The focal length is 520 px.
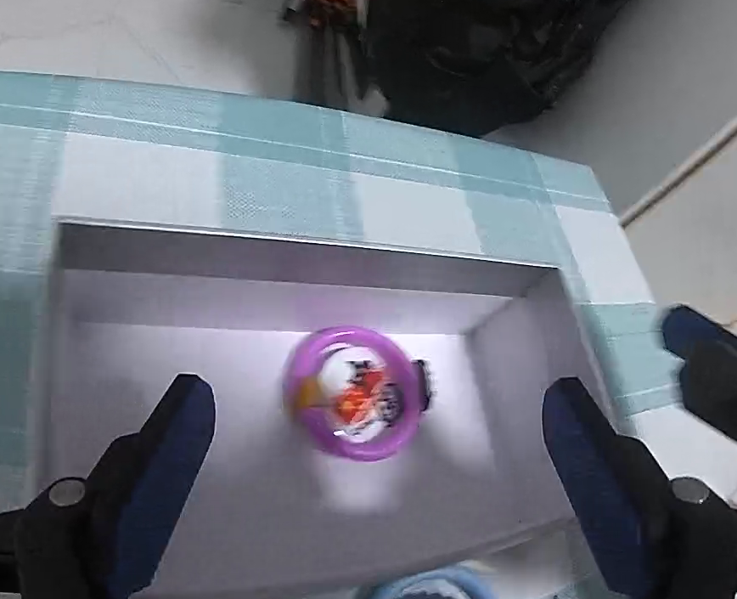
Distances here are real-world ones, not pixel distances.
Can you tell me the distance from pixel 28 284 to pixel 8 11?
0.924m

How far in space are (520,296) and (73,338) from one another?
17.7 centimetres

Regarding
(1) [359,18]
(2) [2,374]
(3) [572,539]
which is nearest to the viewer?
(2) [2,374]

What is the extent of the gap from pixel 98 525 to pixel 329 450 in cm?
12.0

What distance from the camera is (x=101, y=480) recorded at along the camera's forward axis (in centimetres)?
7.5

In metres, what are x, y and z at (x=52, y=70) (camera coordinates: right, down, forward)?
(-0.531, -0.368, 0.693)

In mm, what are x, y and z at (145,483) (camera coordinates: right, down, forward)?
(-37, 31, 79)

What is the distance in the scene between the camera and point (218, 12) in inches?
36.60

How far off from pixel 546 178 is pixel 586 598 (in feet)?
0.868

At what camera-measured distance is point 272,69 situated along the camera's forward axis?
91.3 centimetres

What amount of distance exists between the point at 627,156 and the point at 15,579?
510 millimetres

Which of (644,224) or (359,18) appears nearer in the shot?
(644,224)

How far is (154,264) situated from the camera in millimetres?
148

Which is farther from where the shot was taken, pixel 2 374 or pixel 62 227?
pixel 2 374

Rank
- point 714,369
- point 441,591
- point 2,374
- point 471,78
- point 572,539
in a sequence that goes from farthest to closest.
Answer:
point 471,78 > point 572,539 > point 441,591 > point 2,374 > point 714,369

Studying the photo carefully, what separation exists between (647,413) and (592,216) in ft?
0.476

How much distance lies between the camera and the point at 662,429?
27.2 cm

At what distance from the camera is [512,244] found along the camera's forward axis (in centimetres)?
29.3

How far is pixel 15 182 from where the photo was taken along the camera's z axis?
17.8 cm

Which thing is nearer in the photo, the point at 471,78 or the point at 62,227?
the point at 62,227

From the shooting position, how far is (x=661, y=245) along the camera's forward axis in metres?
0.526

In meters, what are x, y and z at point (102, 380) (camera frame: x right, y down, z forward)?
(-0.092, 0.030, 0.164)

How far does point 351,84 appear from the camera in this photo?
933 mm
